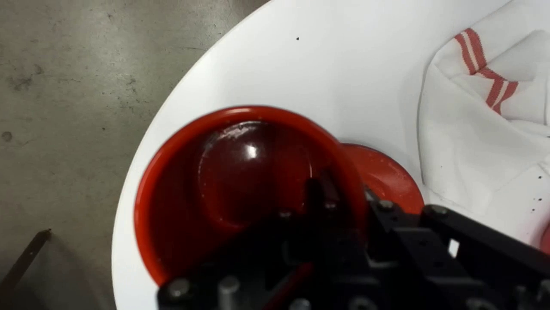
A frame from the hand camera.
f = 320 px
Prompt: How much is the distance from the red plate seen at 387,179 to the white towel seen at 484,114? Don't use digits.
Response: Thirteen centimetres

